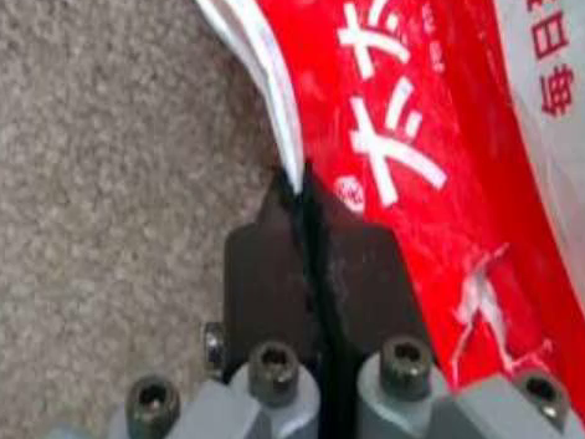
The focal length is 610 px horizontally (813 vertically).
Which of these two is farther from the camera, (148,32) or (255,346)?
(148,32)

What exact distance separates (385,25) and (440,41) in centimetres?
1.3

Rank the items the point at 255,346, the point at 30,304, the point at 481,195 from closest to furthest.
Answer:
the point at 255,346
the point at 30,304
the point at 481,195

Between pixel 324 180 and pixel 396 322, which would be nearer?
pixel 396 322

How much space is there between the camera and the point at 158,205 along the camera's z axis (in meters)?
0.134

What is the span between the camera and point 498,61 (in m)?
0.139

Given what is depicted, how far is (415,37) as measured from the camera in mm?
145

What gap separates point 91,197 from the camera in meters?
0.128

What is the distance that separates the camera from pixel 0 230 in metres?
0.118

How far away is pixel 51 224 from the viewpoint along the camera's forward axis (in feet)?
0.402

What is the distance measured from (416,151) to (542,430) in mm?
72

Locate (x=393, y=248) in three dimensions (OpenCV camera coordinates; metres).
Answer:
(0.019, 0.004, 0.116)

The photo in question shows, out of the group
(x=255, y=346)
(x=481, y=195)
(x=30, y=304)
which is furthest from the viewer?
(x=481, y=195)

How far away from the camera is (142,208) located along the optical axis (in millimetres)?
132

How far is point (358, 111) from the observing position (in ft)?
0.460

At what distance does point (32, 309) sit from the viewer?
0.117 meters

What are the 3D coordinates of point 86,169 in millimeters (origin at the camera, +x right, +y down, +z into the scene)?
(-45, -8, 128)

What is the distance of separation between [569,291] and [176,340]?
0.281ft

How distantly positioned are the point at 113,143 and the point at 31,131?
0.017m

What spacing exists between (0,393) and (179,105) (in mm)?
62

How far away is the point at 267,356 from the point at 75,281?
5.1 centimetres

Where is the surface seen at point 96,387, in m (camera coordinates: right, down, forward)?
(-0.039, 0.025, 0.119)

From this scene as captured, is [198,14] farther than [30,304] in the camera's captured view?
Yes
